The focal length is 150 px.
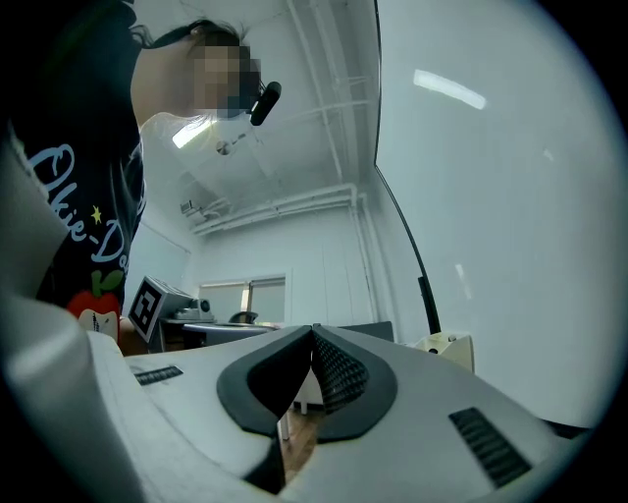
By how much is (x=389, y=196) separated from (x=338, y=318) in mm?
1561

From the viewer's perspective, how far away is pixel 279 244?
7.473 ft

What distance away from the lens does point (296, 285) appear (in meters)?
1.904

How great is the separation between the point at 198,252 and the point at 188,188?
134.3cm

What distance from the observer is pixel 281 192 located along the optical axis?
2.588 m

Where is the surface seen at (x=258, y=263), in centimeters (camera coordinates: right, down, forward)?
(-87.7, 18.9, 222.5)

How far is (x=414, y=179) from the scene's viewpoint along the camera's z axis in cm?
33.9

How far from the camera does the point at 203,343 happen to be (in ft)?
0.382

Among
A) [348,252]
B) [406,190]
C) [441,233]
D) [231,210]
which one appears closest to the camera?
[441,233]

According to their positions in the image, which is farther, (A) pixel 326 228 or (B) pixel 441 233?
(A) pixel 326 228

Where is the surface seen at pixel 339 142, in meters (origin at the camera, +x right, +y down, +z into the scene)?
(0.349, -1.578, 1.868)

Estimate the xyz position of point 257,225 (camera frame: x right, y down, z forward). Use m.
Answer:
(-1.045, -0.477, 2.588)

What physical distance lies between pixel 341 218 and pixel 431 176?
1.943 meters

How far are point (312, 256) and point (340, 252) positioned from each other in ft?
1.241

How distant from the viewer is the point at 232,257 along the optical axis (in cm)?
244.9

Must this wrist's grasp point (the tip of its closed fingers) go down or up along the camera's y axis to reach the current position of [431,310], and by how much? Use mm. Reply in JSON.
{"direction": "down", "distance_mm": 107}

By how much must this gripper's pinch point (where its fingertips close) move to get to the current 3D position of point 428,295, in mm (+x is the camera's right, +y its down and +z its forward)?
(319, 67, 238)

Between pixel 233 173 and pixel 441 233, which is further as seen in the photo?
pixel 233 173

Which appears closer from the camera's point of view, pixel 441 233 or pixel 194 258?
pixel 441 233

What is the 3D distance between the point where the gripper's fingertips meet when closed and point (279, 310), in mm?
2031

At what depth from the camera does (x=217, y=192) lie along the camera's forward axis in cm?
245.2

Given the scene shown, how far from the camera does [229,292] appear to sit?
227.3cm

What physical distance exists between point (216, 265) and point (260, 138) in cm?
229.5

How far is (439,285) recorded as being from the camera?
30.0 cm

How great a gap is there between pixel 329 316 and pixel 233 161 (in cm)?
269.8

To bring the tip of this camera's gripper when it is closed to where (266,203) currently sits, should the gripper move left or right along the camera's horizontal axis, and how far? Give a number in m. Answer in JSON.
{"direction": "left", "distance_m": 0.738}

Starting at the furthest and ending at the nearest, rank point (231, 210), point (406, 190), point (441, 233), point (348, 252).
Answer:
point (231, 210), point (348, 252), point (406, 190), point (441, 233)
